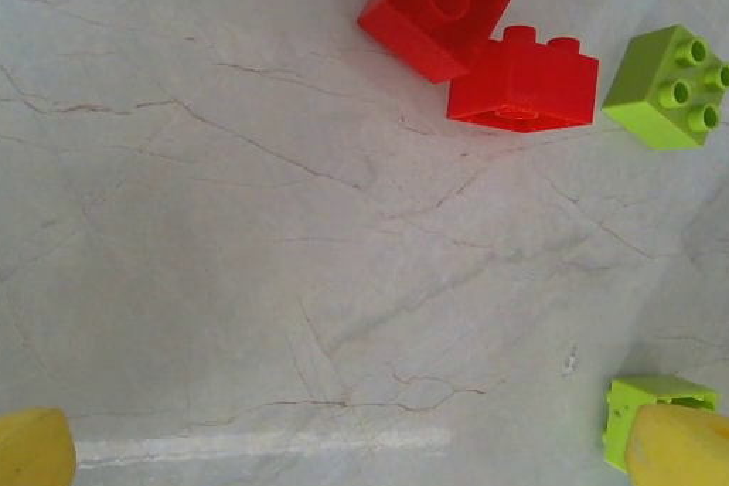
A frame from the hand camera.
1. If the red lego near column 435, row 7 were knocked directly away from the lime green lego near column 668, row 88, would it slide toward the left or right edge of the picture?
left
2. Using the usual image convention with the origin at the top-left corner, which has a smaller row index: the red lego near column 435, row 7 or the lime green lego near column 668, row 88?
the red lego
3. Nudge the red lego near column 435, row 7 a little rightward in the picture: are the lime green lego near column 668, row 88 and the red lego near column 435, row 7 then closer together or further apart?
closer together
